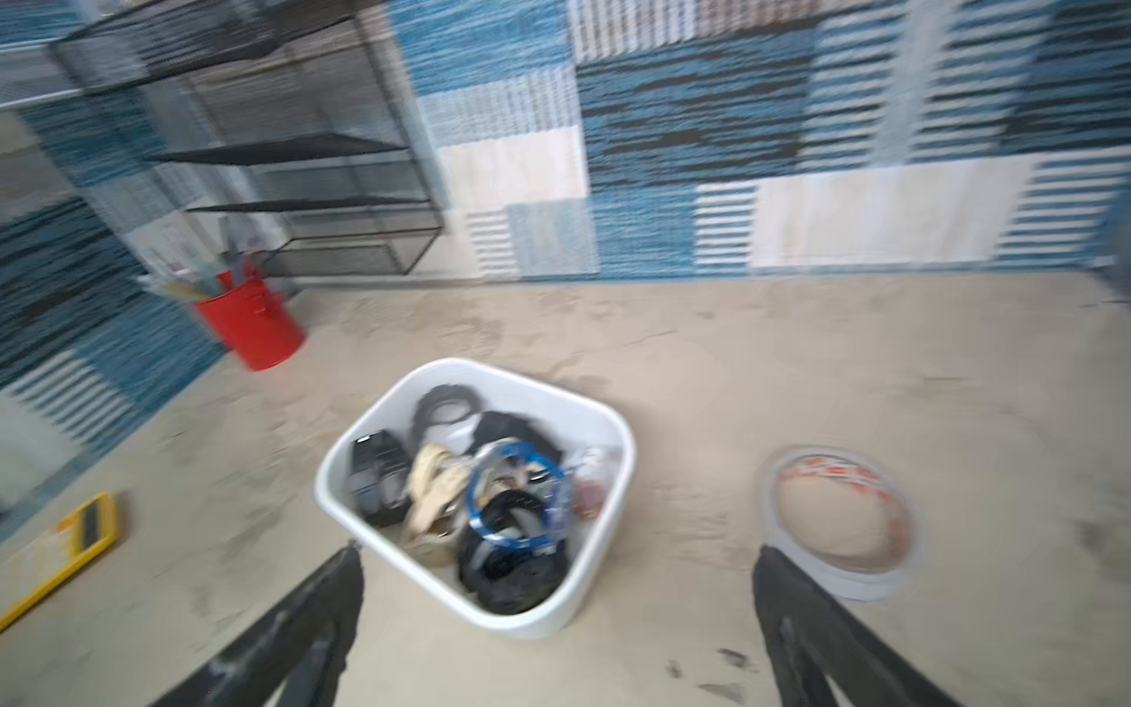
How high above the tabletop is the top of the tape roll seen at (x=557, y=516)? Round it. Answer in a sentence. It reaches 0.08m.
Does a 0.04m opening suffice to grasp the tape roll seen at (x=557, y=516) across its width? no
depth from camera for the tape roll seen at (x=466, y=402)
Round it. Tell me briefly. Depth: 0.41m.
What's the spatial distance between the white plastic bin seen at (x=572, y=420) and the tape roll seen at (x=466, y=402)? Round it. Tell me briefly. Just about 0.12m.
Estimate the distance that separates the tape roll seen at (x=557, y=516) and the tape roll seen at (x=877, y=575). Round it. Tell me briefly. Roughly 0.21m.
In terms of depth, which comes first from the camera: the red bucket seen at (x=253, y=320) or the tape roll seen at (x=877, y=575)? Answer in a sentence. The tape roll is in front.
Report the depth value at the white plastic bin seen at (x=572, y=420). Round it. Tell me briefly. 0.35m, roughly.
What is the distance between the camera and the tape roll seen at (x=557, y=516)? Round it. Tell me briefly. 0.27m or so.
